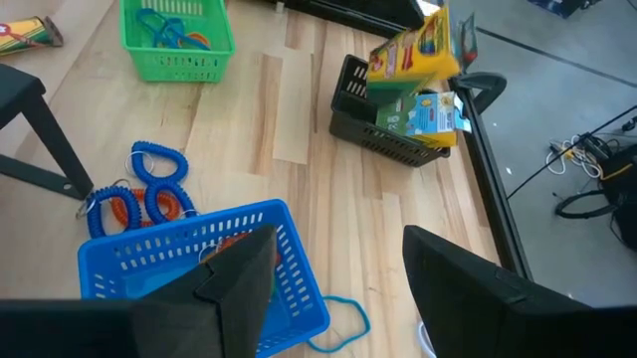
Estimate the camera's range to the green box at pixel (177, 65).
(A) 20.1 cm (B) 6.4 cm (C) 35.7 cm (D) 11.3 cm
(C) 35.7 cm
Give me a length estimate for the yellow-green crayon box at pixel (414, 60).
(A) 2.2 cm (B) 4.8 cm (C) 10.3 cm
(C) 10.3 cm
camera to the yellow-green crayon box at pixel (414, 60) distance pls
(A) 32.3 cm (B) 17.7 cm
(A) 32.3 cm
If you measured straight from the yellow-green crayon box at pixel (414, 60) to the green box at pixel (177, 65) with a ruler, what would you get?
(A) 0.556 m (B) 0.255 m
(B) 0.255 m
